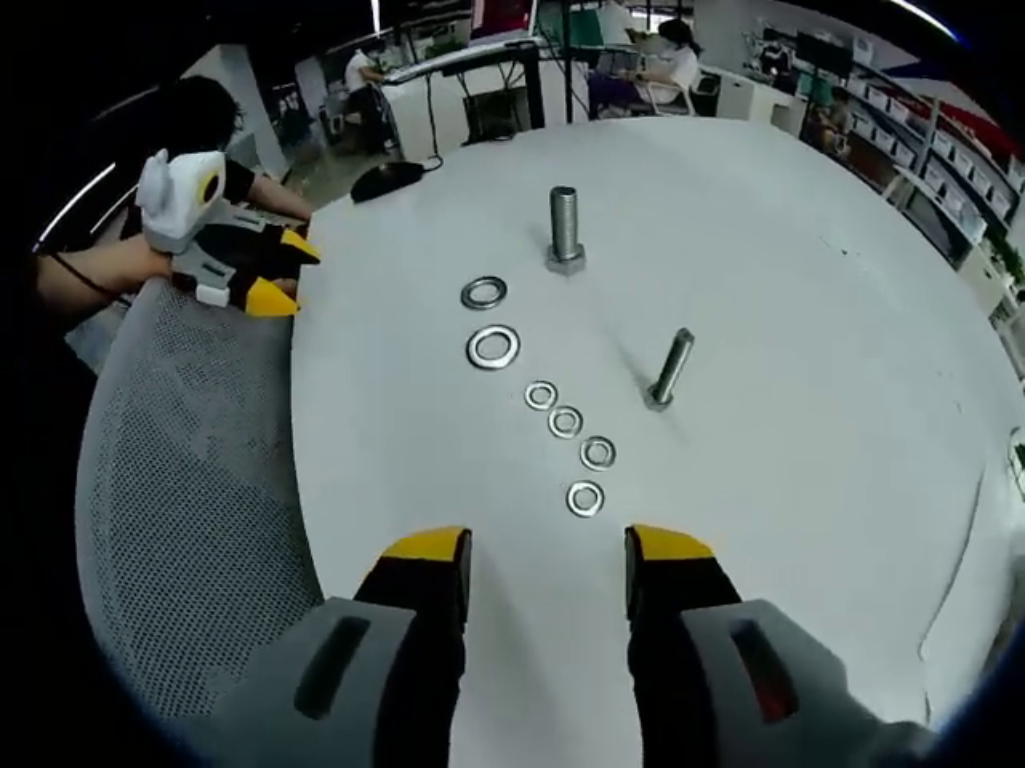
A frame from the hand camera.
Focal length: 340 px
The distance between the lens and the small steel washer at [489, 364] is 21 centimeters.
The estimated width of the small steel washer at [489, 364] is 4 centimeters.
